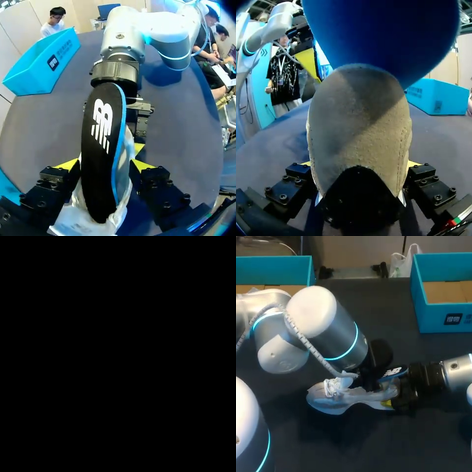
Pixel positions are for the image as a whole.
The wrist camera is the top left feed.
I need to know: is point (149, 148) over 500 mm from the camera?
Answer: No
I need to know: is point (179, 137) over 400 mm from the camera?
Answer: No
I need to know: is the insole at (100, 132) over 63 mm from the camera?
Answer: Yes
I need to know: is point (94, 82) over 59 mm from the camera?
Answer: Yes
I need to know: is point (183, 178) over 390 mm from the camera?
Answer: No
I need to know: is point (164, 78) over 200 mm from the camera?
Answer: Yes
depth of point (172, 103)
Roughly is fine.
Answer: About 277 mm from the camera.
